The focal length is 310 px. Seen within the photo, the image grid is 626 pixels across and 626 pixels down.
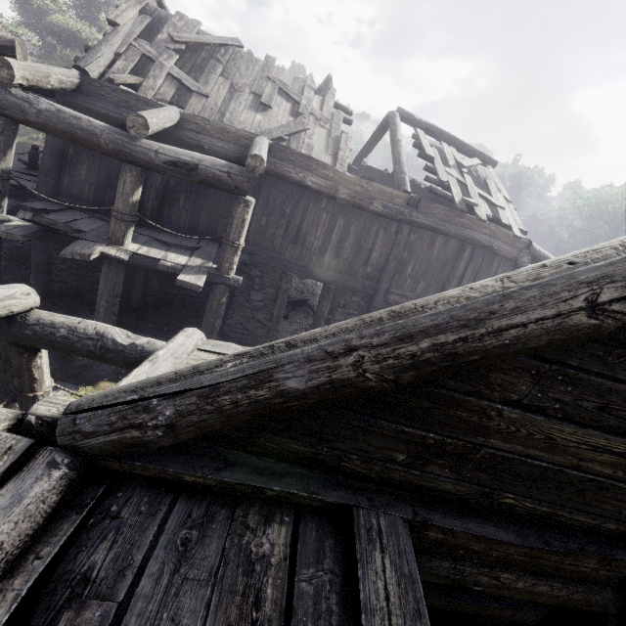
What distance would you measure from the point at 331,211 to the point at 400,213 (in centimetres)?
216

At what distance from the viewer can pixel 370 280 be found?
407 inches

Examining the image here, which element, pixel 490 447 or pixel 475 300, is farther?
pixel 490 447

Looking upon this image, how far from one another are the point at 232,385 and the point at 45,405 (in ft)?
4.85

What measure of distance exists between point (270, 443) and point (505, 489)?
1732 millimetres

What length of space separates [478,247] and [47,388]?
38.8 feet

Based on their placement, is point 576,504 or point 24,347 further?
point 24,347

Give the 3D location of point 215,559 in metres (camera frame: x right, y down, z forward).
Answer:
(-0.57, 1.45, 1.83)

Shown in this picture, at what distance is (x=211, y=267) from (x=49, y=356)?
3.97 metres

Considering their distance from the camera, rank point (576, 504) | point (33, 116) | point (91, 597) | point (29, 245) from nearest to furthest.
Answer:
point (91, 597), point (576, 504), point (33, 116), point (29, 245)

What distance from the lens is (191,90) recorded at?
8.95 m

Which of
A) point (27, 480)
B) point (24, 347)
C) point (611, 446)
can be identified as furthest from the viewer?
point (24, 347)

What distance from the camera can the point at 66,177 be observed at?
7.98 m

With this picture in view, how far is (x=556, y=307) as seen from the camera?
4.78 ft

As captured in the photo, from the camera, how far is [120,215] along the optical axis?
21.3 ft

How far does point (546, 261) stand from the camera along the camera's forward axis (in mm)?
1675

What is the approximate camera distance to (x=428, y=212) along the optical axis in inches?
386

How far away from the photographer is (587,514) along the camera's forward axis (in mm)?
2328

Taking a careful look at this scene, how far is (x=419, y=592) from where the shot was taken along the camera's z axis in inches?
70.5

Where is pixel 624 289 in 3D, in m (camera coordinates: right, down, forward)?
(1.40, -0.11, 1.41)

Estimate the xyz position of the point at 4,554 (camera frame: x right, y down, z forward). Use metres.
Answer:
(-1.46, 1.14, 1.48)

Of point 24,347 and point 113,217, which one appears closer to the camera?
point 24,347

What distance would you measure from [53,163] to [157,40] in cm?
505
